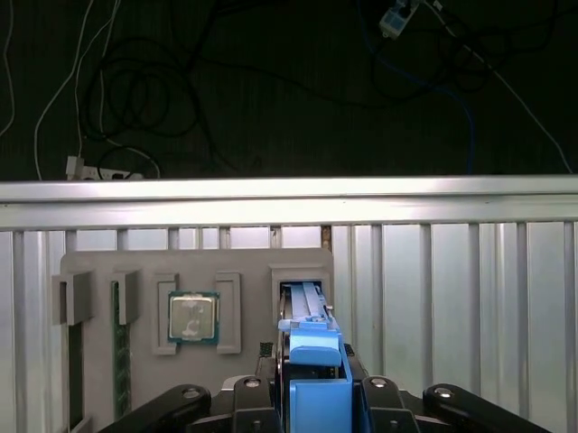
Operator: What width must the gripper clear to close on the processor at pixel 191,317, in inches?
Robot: 1.4 inches
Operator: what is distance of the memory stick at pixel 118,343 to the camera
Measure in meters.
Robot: 0.250 meters
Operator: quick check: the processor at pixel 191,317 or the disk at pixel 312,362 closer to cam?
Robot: The disk
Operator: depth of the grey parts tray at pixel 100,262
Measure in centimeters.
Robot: 26.8 centimeters
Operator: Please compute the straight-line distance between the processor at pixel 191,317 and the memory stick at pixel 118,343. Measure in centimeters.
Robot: 5.3 centimeters
